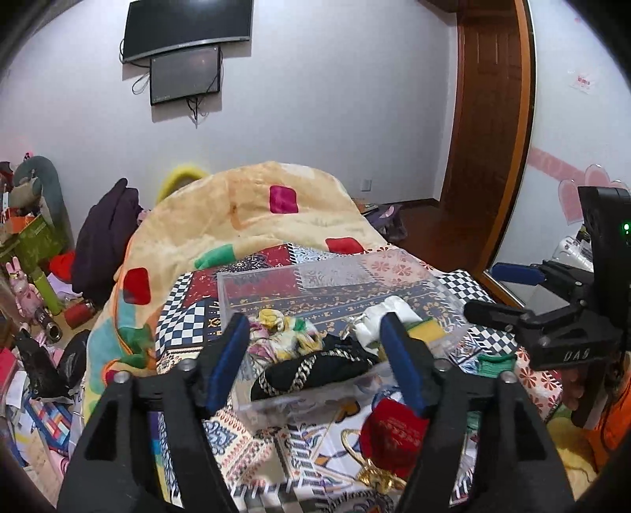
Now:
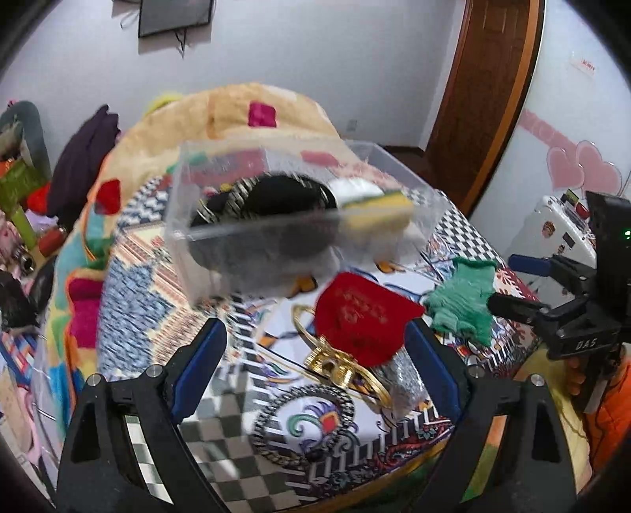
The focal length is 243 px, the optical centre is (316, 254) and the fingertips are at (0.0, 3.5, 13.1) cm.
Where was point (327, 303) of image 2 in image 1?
[371, 429]
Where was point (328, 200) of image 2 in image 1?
[373, 363]
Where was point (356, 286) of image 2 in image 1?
[394, 416]
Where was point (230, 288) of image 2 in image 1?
[286, 419]
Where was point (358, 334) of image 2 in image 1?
[396, 458]
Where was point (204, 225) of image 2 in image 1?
[268, 398]
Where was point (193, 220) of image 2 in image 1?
[257, 393]
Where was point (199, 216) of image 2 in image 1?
[262, 390]
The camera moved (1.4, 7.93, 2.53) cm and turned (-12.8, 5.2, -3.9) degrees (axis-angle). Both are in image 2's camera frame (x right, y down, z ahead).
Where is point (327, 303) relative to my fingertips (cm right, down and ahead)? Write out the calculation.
In image 1: (371, 429)
Lens distortion: too large to triangulate
Depth ~ 17.0 cm
Right of the camera = (x - centre x) * depth / focal length = (327 - 316) * 17.0 / 243 = 0.8 cm
Down from the camera = (y - centre y) * depth / focal length = (303 - 254) * 17.0 / 243 = 3.4 cm
From the fingertips = (right, down, depth) - fingertips = (0.8, 3.4, 17.0) - (0.0, 3.5, 13.1) = (0.8, -0.1, 3.9) cm
Between the fingers? no
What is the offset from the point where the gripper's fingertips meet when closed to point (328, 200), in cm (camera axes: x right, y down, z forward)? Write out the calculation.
In image 1: (373, 363)
Lens distortion: too large to triangulate
Depth ~ 15.8 cm
Right of the camera = (x - centre x) * depth / focal length = (328 - 316) * 15.8 / 243 = 0.8 cm
Down from the camera = (y - centre y) * depth / focal length = (200 - 254) * 15.8 / 243 = -3.5 cm
From the fingertips = (right, down, depth) - fingertips = (0.8, -3.5, 15.8) - (0.0, 3.5, 13.1) = (0.8, -7.0, 2.7) cm
Between the fingers? no
